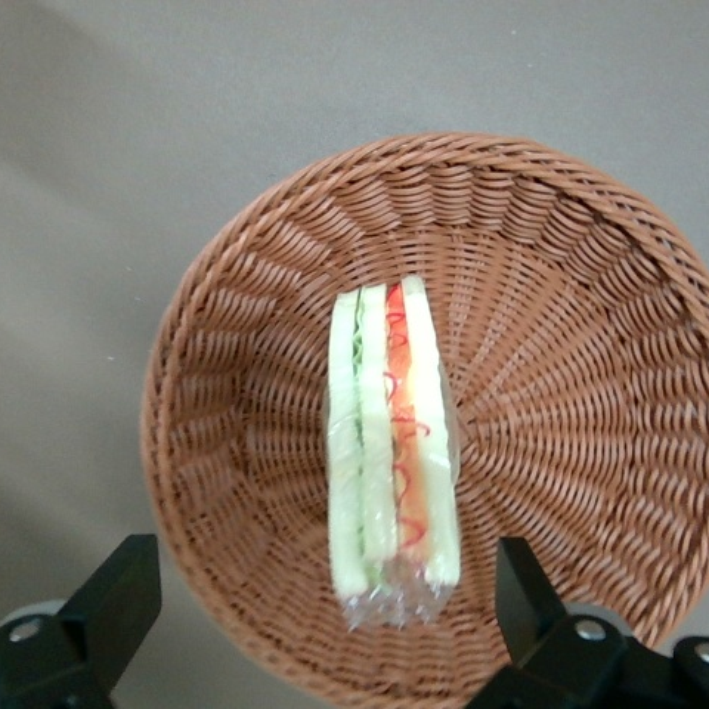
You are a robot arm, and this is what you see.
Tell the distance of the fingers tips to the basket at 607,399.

Something like 202mm.

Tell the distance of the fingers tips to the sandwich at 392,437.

Something like 78mm.

